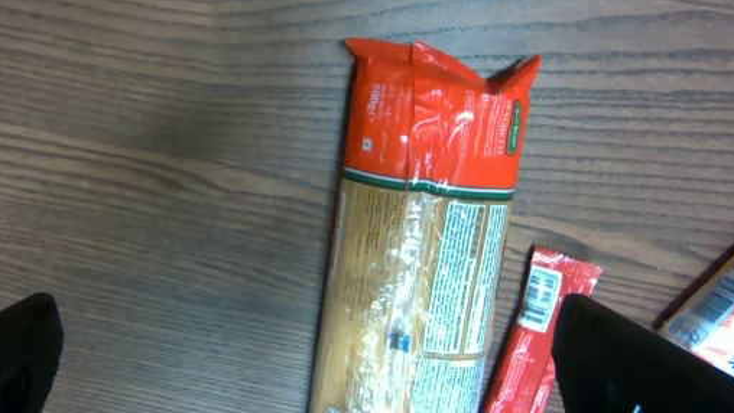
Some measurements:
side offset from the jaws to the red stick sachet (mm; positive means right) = 137
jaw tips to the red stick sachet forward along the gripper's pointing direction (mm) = 119
